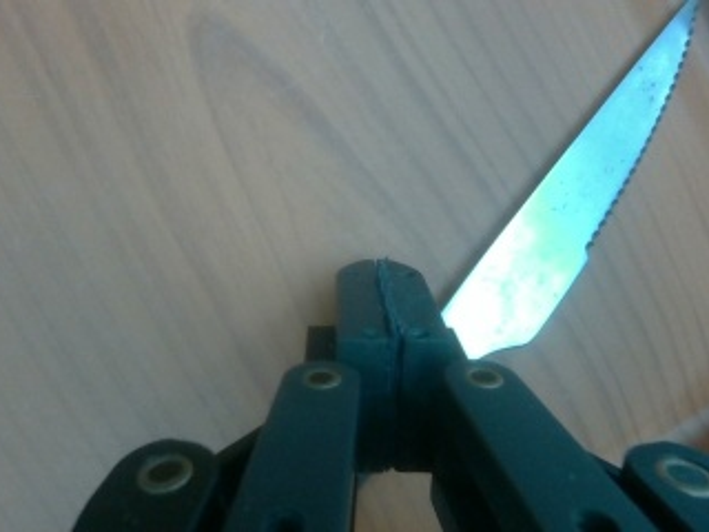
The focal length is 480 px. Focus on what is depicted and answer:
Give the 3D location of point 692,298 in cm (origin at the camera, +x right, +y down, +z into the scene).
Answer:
(8.5, 0.8, 12.5)

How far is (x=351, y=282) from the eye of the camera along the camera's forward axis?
93mm

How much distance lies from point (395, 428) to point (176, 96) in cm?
8.5

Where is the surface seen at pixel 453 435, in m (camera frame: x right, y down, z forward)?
(0.013, 0.023, 0.066)

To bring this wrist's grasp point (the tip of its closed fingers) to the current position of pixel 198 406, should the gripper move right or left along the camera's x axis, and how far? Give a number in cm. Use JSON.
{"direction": "left", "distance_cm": 3.9}

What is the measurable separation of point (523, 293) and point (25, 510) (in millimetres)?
123

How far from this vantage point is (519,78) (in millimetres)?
119

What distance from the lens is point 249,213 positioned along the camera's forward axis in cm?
10.9

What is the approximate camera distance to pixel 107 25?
0.10 m

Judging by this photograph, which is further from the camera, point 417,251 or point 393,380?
point 417,251

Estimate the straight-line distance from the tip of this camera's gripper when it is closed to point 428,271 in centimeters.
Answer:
1.5

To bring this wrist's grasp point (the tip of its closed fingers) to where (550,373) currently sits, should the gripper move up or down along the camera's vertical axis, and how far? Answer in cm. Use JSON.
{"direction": "down", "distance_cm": 2.0}

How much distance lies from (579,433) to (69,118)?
5.52 inches

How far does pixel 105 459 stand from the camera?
0.340ft

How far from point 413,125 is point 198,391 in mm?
79

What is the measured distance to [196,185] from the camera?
0.11 m

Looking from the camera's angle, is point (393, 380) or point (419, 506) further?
point (419, 506)

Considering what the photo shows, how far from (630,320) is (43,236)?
0.14 metres

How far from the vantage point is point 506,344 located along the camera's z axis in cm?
11.7

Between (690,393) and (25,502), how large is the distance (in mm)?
159

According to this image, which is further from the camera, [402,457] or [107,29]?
[107,29]

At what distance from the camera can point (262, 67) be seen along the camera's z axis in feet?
0.36

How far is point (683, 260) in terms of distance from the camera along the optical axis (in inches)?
4.91

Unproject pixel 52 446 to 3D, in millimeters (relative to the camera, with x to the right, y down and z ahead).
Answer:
(-66, 40, 102)

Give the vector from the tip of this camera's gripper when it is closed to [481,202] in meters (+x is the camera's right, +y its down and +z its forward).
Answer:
(0.027, -0.022, 0.004)
